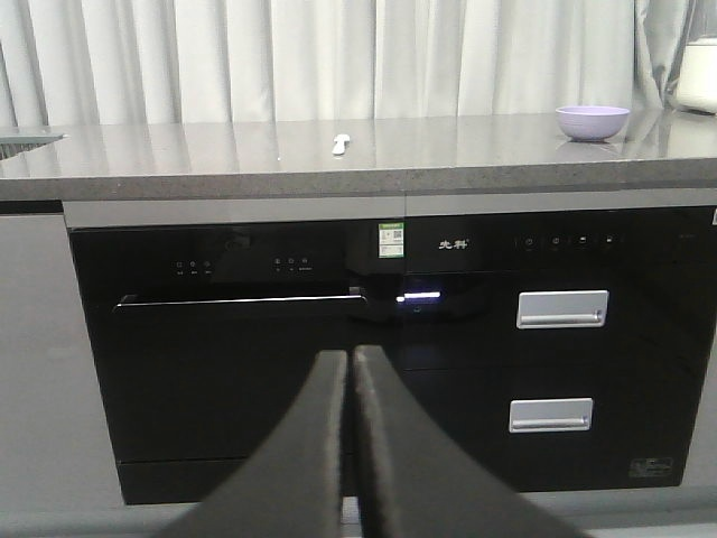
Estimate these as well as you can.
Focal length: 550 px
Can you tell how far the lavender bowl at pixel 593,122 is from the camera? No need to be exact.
41 inches

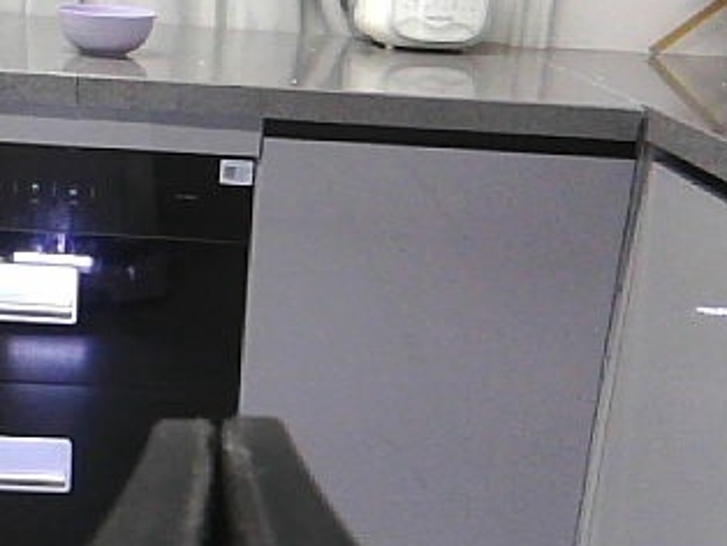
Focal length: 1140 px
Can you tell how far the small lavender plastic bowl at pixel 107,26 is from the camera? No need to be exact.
57 inches

